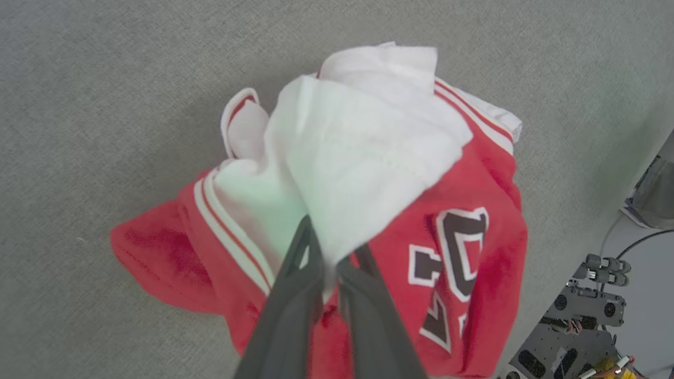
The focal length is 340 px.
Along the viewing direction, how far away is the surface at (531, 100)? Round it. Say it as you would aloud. twelve inches
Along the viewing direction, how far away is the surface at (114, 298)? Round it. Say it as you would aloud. eight inches
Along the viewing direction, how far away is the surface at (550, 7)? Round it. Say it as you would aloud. twelve inches
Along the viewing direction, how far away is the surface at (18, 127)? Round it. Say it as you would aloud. eight inches
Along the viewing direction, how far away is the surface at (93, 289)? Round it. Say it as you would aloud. eight inches
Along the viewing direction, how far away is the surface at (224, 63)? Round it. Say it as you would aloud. nine inches
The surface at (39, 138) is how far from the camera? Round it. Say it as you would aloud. eight inches
